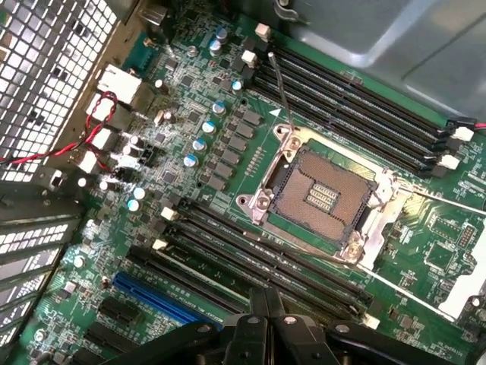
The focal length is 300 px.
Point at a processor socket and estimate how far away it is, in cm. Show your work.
Location: (321, 197)
Endpoints: (285, 178), (360, 216)
Size in the image = sqrt((360 - 285)^2 + (216 - 178)^2) = 84 px
Actual size ≈ 5.8 cm
Distance from the camera = focal length * actual size / size in the image = 300 * 5.8 / 84 = 20.7 cm
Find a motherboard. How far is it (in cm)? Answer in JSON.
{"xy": [346, 208], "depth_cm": 20.7}
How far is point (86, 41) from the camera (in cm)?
16.4
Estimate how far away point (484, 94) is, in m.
0.172
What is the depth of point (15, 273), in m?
0.175
